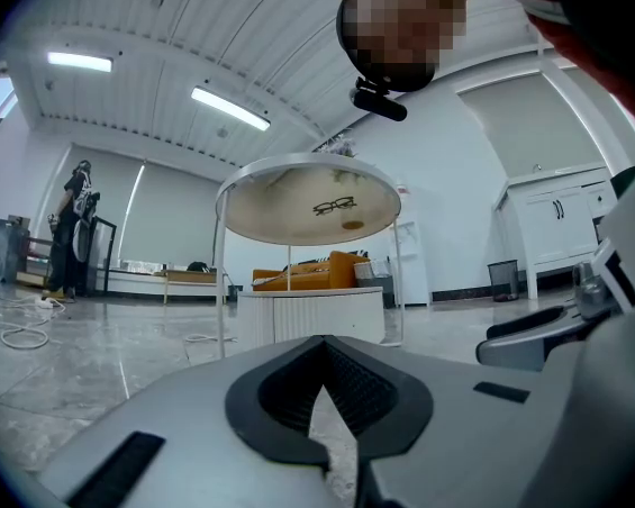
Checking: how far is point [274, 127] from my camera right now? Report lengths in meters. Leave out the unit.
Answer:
2.44
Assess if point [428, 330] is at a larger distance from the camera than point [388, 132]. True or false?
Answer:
False
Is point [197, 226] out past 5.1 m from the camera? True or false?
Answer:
False
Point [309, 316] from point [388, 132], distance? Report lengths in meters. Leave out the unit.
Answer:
2.56
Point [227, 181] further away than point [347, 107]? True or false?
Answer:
False
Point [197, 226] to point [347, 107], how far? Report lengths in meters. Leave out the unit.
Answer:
3.38
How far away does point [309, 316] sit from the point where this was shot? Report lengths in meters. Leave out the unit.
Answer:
0.31
